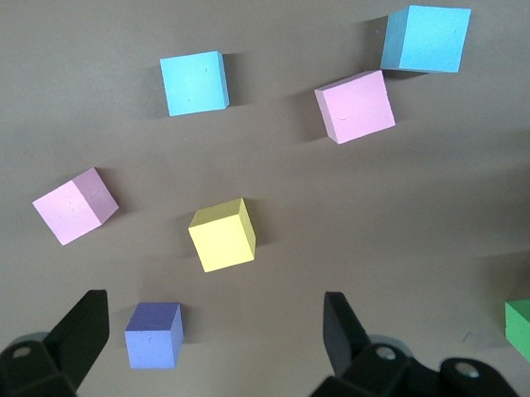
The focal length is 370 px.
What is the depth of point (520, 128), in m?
0.434
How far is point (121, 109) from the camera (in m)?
0.453
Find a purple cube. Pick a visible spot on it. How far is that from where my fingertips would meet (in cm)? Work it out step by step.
Where the fingertips would meet: pixel (215, 312), depth ≈ 16.4 cm
Purple cube: pixel (153, 335), depth ≈ 46.8 cm
Ahead = object depth - fingertip depth = 46.8 - 16.4 = 30.4 cm
Right of the fingertips ≈ -9.8 cm
Down from the fingertips ≈ 14.4 cm
Straight-line distance = √(ahead² + right² + down²) = √(30.4² + (-9.8)² + 14.4²) = 35.0 cm
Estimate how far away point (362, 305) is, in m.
0.508
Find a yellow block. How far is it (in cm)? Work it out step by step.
Location: (222, 234)
Opposite edges: (214, 206), (232, 266)
Size in pixels = √((232 - 214)² + (266 - 206)²) = 63 px
True size ≈ 7.7 cm
Distance from the camera = focal length × true size / size in pixels = 370 × 7.7 / 63 = 45.2 cm
